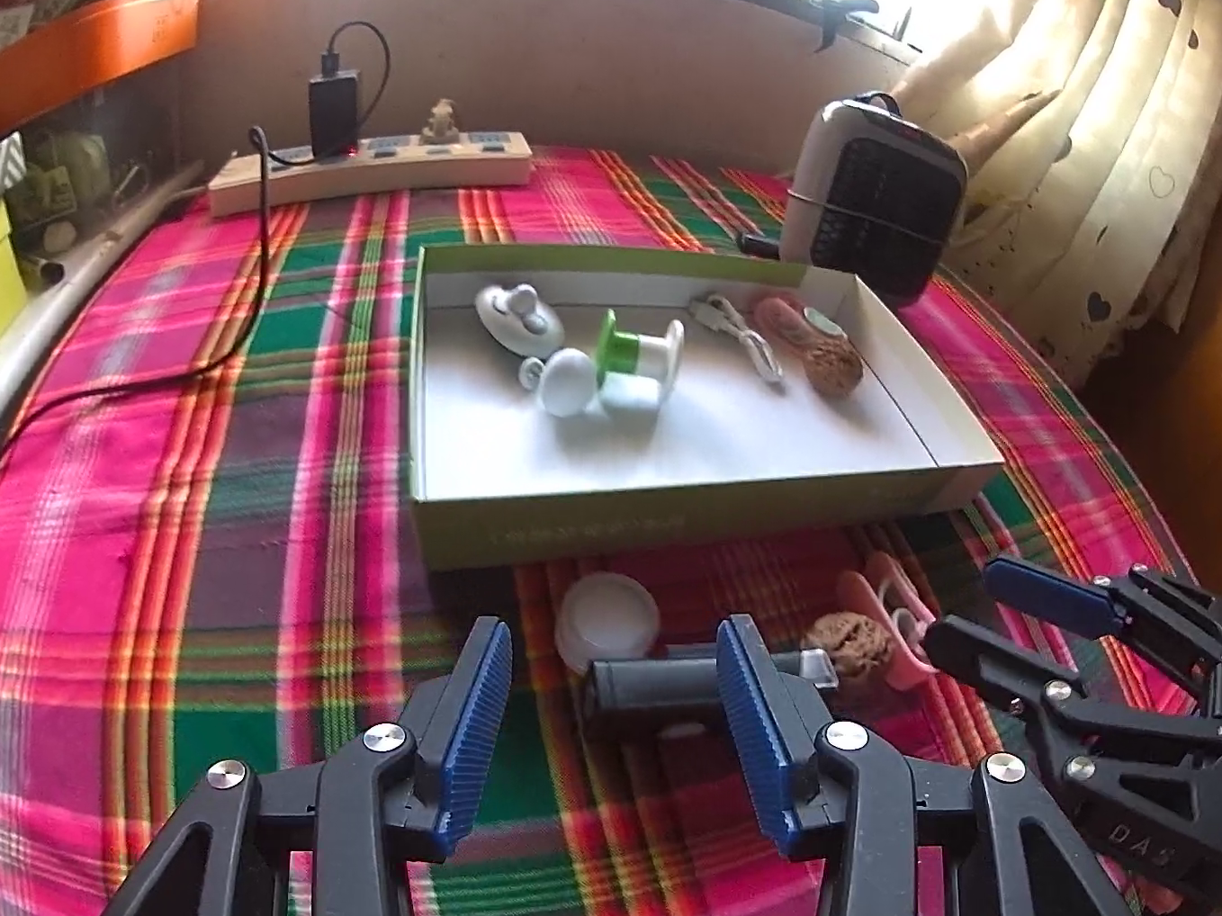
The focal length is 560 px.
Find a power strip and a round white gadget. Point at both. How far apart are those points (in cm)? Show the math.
Power strip: at (479, 158), depth ≈ 34.6 cm
Round white gadget: at (609, 617), depth ≈ 14.6 cm
Offset across the image ≈ 29.1 cm
Depth offset = 34.6 - 14.6 = 20.0 cm
Total distance = √(offset across the image² + depth offset²) = √(29.1² + 20.0²) = 35.3 cm
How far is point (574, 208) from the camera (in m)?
0.356
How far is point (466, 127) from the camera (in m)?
0.466
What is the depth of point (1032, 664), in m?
0.115
